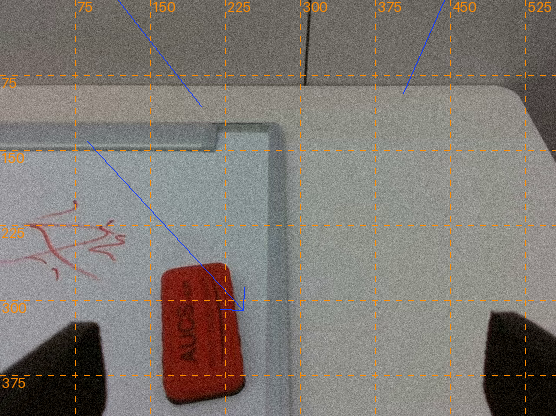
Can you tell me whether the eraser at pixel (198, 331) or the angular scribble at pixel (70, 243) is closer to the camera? The eraser, by the look of it.
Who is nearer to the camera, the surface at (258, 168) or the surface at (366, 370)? It looks like the surface at (366, 370) is nearer.
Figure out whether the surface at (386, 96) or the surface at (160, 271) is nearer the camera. The surface at (160, 271) is closer.
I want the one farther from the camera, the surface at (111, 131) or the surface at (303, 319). The more distant is the surface at (111, 131).
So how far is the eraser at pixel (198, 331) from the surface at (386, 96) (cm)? That's roughly 38.1 centimeters.
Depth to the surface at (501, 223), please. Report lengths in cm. Roughly 49.5 centimeters.
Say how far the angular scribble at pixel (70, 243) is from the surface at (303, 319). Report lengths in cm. Approximately 21.3 centimeters.
